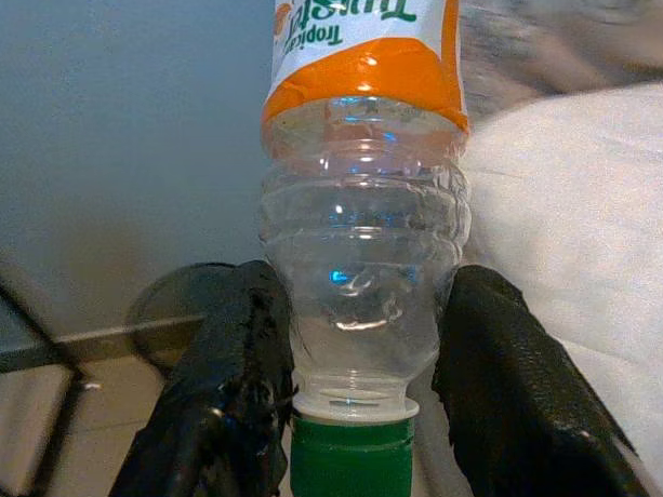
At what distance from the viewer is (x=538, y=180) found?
0.432 meters

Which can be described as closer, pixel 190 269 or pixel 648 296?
pixel 648 296

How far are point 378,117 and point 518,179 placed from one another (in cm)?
39.9

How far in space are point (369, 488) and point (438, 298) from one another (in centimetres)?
3.9

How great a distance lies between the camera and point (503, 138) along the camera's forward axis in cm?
48.4

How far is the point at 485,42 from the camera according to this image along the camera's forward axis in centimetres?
51.8

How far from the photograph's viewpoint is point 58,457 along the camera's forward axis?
0.896 metres

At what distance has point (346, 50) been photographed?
86 millimetres

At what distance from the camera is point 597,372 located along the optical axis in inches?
12.52

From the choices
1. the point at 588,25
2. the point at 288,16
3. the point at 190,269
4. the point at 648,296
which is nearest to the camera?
the point at 288,16

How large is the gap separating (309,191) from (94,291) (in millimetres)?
932

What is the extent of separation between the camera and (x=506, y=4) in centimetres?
49.7

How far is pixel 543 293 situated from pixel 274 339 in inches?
13.49

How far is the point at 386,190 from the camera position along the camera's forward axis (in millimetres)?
86

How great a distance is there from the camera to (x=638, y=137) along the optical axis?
17.22 inches

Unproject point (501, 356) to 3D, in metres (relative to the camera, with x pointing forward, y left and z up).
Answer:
(0.067, -0.026, -0.016)

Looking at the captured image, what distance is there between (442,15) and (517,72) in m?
0.525

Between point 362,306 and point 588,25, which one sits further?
point 588,25

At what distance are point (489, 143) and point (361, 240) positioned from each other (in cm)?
44.9

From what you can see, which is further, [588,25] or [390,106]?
[588,25]

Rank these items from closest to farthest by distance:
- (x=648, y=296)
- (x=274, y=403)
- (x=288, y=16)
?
(x=274, y=403)
(x=288, y=16)
(x=648, y=296)

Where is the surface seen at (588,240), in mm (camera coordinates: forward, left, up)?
(373, -220, 7)

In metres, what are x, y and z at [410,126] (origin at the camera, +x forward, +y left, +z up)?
(0.087, -0.016, 0.024)
